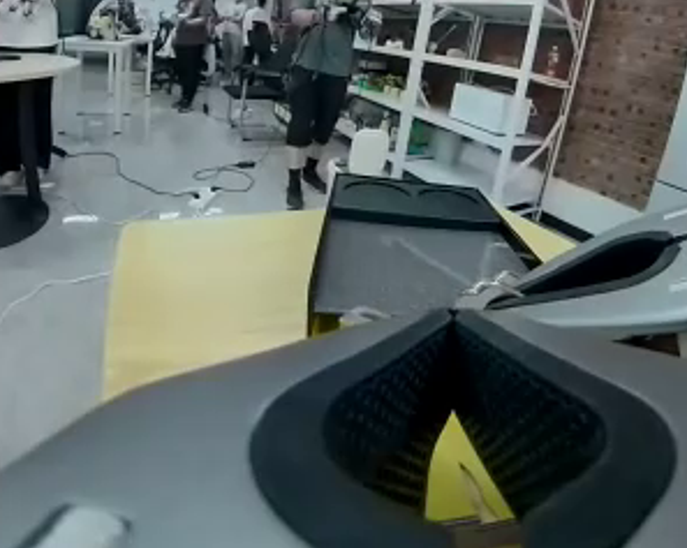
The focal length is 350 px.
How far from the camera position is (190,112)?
11.289ft

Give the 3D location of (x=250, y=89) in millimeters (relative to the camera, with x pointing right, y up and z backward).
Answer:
(-878, 1523, -2801)

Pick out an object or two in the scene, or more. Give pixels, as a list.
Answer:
- case (399, 246)

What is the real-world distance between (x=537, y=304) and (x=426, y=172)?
2078mm

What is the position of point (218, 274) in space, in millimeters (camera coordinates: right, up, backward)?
(-147, -4, -433)

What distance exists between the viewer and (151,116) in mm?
3181

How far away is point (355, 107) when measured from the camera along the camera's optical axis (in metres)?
2.785

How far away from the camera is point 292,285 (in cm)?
43.4

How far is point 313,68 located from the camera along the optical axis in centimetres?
166.0

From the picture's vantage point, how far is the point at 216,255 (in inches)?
18.12

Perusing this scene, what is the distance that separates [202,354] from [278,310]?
0.092 m

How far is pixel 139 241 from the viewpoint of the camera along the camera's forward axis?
0.453m

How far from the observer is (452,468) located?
0.853ft
